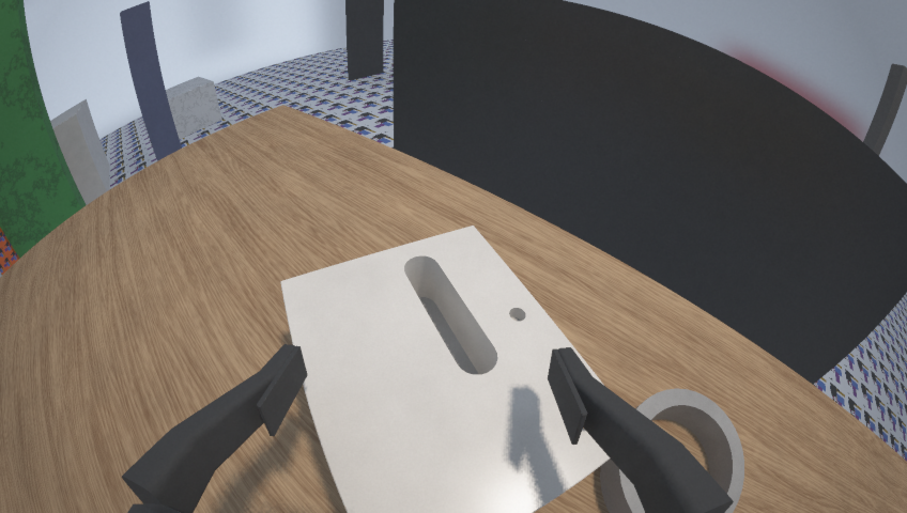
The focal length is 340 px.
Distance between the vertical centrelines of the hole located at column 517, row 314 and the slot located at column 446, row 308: 1.4 inches
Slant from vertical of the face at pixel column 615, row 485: 0°
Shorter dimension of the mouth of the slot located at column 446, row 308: 0.8 inches
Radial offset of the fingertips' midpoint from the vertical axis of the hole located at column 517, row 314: 2.4 inches
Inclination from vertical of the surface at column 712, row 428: 1°
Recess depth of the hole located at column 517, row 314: 0.3 inches
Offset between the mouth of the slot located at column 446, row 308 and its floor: 1.5 inches
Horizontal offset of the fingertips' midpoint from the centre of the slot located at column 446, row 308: 1.8 inches
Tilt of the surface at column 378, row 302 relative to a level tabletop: 0°
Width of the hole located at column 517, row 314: 0.3 inches
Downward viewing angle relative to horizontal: 44°
